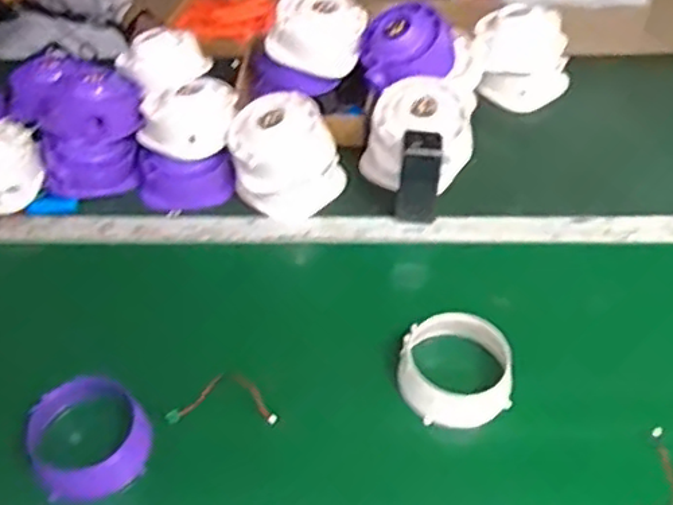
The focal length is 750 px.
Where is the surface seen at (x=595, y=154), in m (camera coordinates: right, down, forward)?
(0.395, -0.150, 1.153)

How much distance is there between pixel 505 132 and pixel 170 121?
1.725ft

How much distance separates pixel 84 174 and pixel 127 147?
0.230 ft

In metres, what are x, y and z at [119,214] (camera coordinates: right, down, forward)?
(-0.300, -0.052, 1.025)

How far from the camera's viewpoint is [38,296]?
0.965m

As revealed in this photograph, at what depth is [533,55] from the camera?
1155 millimetres

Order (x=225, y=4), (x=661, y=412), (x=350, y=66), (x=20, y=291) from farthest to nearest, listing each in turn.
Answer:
(x=225, y=4) > (x=350, y=66) > (x=20, y=291) > (x=661, y=412)

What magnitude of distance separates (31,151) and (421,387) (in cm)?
61.6

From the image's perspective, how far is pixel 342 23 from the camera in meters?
1.041

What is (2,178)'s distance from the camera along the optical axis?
3.169 feet

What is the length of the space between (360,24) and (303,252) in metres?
0.338

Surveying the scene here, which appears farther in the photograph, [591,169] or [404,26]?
[591,169]

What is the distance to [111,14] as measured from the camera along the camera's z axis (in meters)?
1.451

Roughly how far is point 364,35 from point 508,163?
30.8 centimetres

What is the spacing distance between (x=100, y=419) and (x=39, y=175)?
0.358 meters

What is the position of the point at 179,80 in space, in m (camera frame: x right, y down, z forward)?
(-0.230, -0.253, 1.090)

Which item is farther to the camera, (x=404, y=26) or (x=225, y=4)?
(x=225, y=4)

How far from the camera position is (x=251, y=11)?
1.646 meters

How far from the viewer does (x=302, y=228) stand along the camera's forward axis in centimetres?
99.9

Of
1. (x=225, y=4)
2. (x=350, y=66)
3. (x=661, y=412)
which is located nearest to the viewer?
(x=661, y=412)

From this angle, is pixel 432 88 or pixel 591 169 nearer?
pixel 432 88

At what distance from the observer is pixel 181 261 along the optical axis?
98.1cm

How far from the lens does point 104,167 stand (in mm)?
1025
